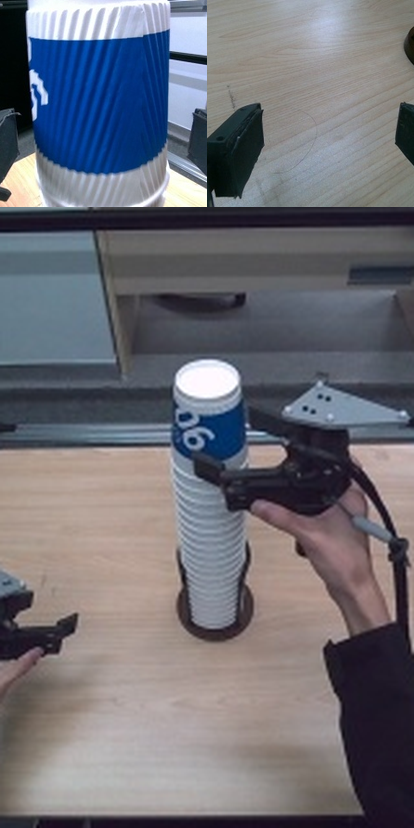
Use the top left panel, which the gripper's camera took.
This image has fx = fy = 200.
- Next, the distance between the top cup at (98, 105) and point (12, 78). (Unit: cm) Answer in JSON.
- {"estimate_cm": 137}
- closest to cam between point (11, 68) and point (58, 87)? Answer in JSON.
- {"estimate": "point (58, 87)"}
- What's the camera depth reading for the top cup at (98, 105)? (Unit: cm) Answer in JSON.
- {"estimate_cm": 7}
- In this picture, how far from the camera is point (12, 78)? (Unit: cm) Answer in JSON.
- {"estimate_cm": 129}
- How far into the scene is point (109, 203), counting from the camera? (Unit: cm) Answer in JSON.
- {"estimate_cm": 9}
- Where along the depth axis is point (88, 52), counting from the camera? (Unit: cm) Answer in JSON.
- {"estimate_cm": 7}
- Tell me if point (38, 43) is beyond 10 centimetres from the camera. Answer in JSON.
- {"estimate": false}
- i need the depth for point (68, 52)
(Unit: cm) Answer in JSON.
- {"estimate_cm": 7}
